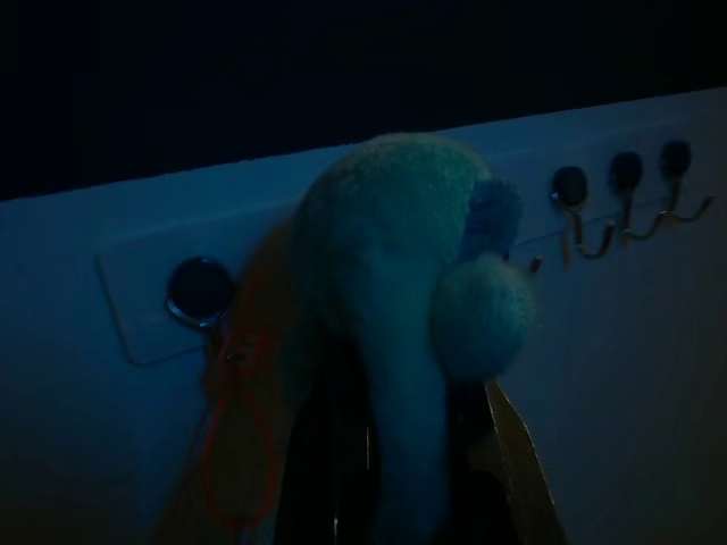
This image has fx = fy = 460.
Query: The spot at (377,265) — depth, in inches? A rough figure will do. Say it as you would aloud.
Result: three inches
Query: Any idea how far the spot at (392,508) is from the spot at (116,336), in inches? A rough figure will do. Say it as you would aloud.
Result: four inches
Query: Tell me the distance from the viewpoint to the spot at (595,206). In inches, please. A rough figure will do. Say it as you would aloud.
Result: nine inches
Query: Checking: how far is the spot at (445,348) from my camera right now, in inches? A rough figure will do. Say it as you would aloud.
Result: three inches
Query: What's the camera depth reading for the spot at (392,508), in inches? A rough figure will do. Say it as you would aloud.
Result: three inches
